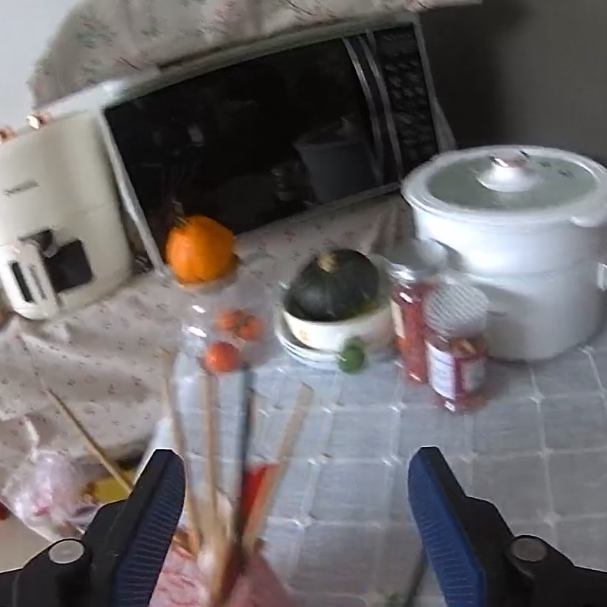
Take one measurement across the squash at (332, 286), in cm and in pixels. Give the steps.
True span ≈ 8.2 cm
Edges: (332, 250), (332, 321)
Span in the image = 321 − 250 = 71 px
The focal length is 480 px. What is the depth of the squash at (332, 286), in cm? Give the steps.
Distance from the camera = focal length × true span ÷ span in the image = 480 × 8.2 ÷ 71 = 55.4 cm
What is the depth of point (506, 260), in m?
0.407
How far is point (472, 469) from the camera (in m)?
0.398
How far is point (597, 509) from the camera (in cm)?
32.2
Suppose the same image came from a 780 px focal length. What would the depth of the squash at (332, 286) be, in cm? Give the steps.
Distance from the camera = focal length × true span ÷ span in the image = 780 × 8.2 ÷ 71 = 90.1 cm
